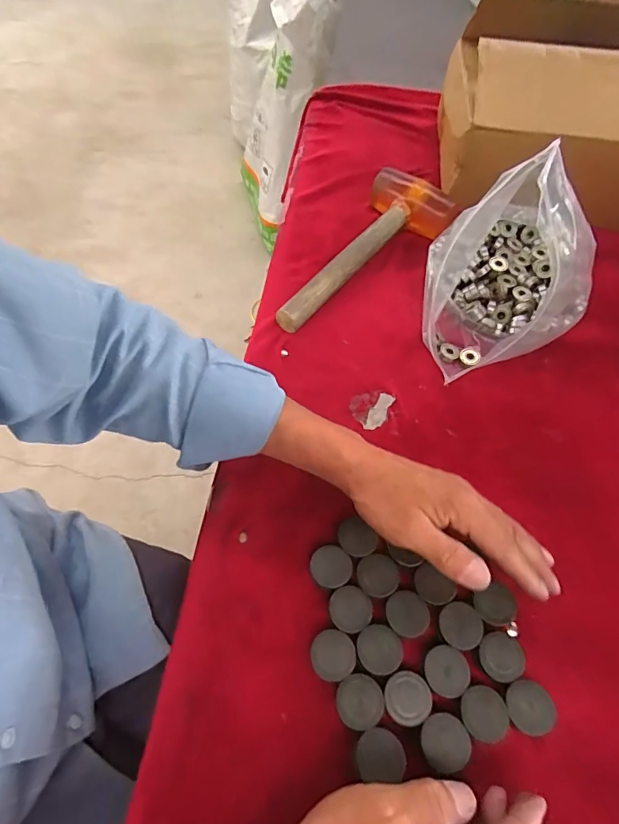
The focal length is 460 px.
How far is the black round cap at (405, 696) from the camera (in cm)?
31.7
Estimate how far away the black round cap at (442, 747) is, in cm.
30.7
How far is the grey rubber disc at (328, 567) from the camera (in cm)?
36.8
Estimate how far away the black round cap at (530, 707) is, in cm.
32.6
